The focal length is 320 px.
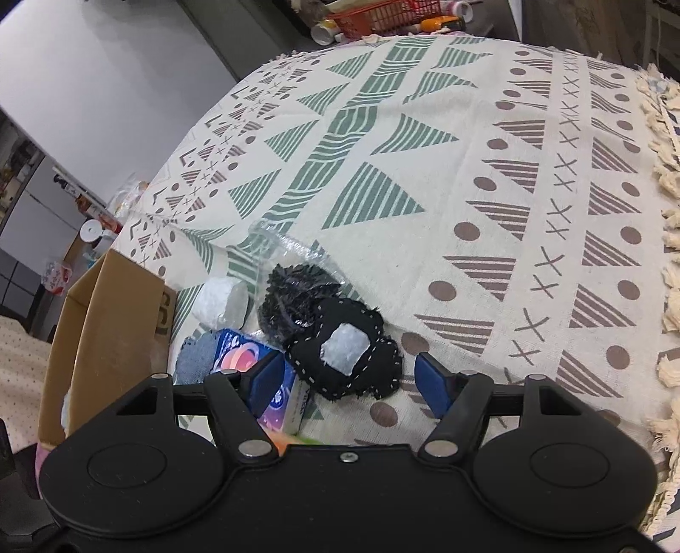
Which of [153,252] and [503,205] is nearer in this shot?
[503,205]

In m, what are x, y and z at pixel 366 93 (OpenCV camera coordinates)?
(0.021, -0.228, 0.340)

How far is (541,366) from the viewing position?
149mm

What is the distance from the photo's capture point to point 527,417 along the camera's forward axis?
0.063 meters

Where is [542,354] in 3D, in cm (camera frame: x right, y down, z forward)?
(11.0, 4.2, 15.3)

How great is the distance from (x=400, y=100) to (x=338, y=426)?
0.313 m

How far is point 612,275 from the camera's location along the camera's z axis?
0.154 meters

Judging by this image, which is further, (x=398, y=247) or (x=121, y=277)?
(x=121, y=277)

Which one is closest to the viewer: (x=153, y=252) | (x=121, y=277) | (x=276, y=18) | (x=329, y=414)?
(x=329, y=414)

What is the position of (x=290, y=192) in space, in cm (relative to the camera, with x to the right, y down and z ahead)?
(-5.9, -8.8, 30.7)

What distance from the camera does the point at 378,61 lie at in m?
0.370

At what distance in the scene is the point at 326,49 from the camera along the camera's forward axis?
47.1 cm

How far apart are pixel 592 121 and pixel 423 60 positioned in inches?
9.09

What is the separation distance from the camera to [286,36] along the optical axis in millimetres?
580

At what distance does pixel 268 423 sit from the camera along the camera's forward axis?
181 mm

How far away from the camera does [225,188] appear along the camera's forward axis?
1.226ft

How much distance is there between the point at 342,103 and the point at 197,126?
34.7 cm

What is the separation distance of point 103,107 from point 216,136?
108.2 cm

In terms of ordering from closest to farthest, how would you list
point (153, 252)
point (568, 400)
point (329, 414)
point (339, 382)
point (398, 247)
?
point (568, 400) < point (339, 382) < point (329, 414) < point (398, 247) < point (153, 252)

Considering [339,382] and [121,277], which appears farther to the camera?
[121,277]

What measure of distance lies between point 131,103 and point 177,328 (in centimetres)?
136.6

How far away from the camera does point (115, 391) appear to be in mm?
201

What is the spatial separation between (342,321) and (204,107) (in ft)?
5.333
